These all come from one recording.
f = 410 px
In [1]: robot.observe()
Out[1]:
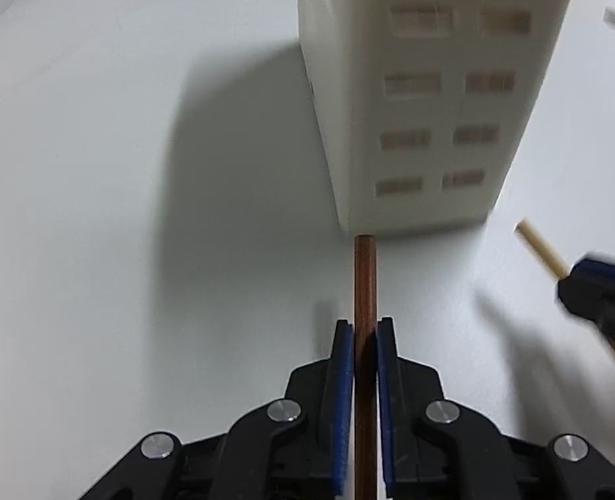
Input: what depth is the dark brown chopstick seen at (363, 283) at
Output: about 12.8 cm
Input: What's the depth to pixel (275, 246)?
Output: about 19.1 cm
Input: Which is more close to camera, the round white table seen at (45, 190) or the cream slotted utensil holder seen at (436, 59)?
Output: the cream slotted utensil holder
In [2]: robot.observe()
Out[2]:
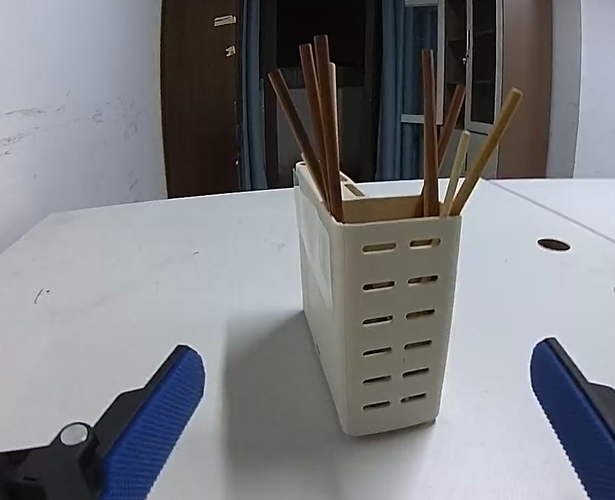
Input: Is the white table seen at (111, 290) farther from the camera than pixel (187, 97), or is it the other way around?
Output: pixel (187, 97)
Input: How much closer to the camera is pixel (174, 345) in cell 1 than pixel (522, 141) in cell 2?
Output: 192.5 cm
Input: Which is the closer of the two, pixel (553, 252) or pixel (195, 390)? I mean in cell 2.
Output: pixel (195, 390)
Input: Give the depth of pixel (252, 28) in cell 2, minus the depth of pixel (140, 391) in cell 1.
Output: 257.8 cm
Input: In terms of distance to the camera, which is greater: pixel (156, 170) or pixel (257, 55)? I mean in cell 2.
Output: pixel (257, 55)
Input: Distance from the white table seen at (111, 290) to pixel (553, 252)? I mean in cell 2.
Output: about 64.9 cm
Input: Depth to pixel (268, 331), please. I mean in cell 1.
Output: about 16.7 cm
